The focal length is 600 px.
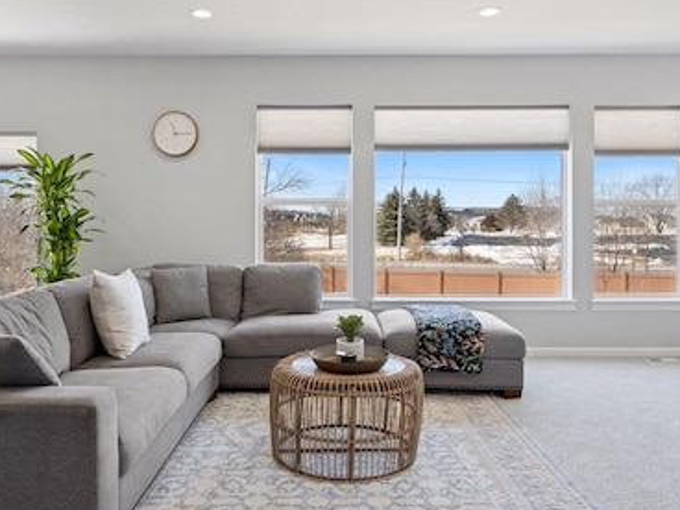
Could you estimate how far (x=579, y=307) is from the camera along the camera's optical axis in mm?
5156

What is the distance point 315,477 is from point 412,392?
0.59m

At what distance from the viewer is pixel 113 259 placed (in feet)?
16.6

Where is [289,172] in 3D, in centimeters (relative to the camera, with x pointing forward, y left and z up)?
(516, 45, 72)

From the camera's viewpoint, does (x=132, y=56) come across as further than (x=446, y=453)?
Yes

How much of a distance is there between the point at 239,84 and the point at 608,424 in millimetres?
3679

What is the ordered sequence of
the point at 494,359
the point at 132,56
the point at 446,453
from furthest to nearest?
the point at 132,56 > the point at 494,359 > the point at 446,453

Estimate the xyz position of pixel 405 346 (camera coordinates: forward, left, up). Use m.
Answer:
(4.02, -0.43, -0.60)

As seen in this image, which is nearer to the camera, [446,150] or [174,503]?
[174,503]

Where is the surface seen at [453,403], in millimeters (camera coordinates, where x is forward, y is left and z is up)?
(3838, -705, -924)

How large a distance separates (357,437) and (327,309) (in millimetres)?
1771

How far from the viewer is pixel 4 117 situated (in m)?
4.93

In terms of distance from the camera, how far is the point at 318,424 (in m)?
3.33

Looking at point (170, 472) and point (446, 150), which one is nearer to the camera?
point (170, 472)

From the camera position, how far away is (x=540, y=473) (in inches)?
111

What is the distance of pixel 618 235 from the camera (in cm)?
528

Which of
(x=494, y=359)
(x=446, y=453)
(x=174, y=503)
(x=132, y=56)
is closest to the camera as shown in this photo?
(x=174, y=503)

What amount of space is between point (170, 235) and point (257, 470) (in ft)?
8.98

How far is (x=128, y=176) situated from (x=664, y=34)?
4.36 metres

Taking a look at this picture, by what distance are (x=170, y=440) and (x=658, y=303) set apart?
4213 mm

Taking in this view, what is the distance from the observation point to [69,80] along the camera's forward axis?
194 inches

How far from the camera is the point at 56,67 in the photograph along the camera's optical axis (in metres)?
4.91

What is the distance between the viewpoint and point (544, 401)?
12.8ft
